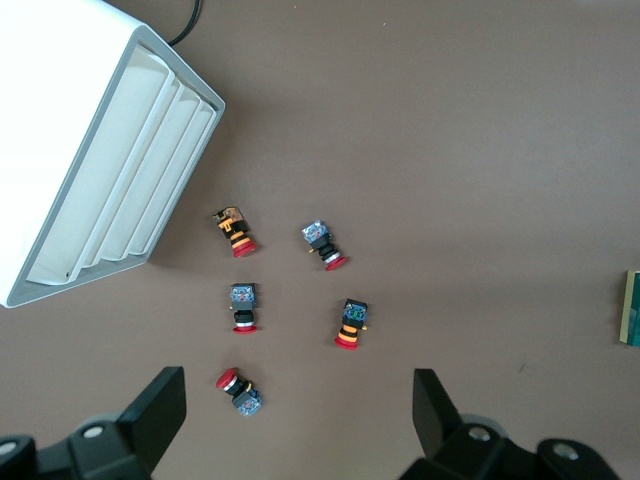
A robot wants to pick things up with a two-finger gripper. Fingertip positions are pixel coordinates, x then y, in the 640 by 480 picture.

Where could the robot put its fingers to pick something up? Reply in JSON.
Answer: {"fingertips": [[335, 317], [367, 326]]}

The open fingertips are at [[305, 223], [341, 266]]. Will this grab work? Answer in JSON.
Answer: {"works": true}

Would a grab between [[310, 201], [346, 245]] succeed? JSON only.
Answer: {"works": false, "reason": "slips"}

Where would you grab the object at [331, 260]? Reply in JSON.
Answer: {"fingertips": [[310, 254], [336, 236]]}

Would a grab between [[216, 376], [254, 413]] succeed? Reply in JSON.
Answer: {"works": true}

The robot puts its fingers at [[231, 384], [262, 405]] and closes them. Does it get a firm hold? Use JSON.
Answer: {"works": false, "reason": "finger_hits_object"}

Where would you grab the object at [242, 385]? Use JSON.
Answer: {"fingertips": [[229, 399], [254, 378]]}

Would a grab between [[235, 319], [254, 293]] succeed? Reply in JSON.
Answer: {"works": false, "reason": "finger_hits_object"}

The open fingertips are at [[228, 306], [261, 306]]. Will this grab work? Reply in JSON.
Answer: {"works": true}

